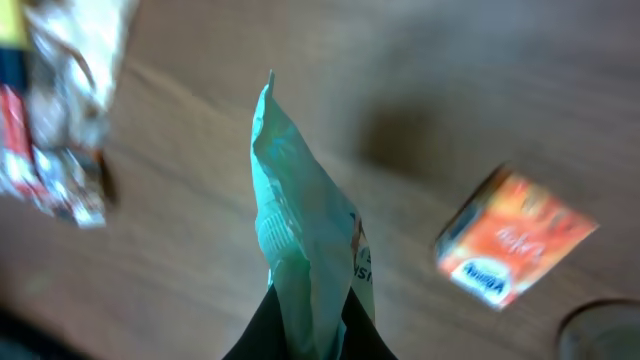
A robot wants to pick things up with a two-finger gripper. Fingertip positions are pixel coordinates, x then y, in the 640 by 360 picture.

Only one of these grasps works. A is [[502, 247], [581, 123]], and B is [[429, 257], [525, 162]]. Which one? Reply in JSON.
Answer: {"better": "B", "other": "finger_hits_object"}

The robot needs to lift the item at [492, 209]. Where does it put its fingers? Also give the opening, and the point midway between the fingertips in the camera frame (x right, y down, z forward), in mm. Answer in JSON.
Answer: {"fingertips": [[446, 199], [549, 275]], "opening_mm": 81, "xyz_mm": [115, 38, 206]}

